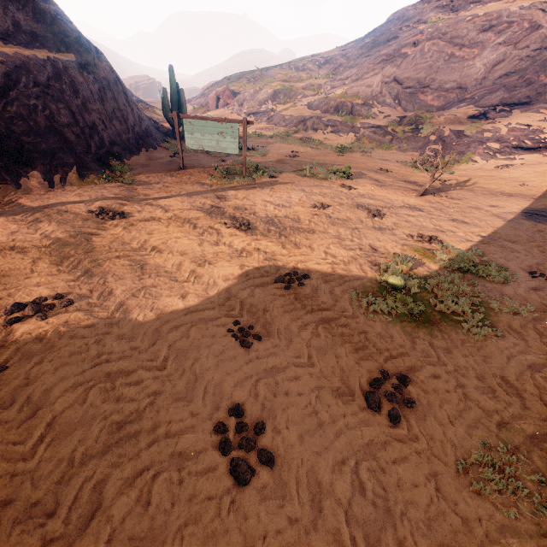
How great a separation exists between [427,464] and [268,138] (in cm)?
2356

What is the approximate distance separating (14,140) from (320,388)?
11.5m

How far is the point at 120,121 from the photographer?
13.7 metres

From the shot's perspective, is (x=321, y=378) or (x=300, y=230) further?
(x=300, y=230)

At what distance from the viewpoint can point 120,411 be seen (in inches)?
121

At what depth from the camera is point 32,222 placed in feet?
21.2

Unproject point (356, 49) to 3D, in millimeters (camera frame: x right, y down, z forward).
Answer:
(11683, -31454, 38344)

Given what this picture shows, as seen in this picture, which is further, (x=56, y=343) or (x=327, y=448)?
(x=56, y=343)

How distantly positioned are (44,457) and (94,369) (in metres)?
1.01

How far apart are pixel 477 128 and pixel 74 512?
23.9 meters

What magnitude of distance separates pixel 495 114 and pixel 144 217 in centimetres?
2383

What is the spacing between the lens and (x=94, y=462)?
2.63 meters

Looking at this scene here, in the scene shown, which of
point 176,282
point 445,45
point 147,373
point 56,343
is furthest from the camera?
point 445,45

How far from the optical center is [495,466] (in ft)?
9.55

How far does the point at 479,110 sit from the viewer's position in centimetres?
1950

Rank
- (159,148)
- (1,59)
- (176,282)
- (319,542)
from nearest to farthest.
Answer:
1. (319,542)
2. (176,282)
3. (1,59)
4. (159,148)

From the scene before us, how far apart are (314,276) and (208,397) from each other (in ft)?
10.6

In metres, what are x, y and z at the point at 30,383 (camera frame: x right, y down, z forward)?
(-2.92, 1.32, 3.29)

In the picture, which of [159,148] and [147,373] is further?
[159,148]

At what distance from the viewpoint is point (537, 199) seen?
35.7ft

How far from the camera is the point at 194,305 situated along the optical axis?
183 inches

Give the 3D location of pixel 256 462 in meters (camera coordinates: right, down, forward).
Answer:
(-0.17, 1.89, 2.73)

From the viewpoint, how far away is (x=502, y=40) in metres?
21.5
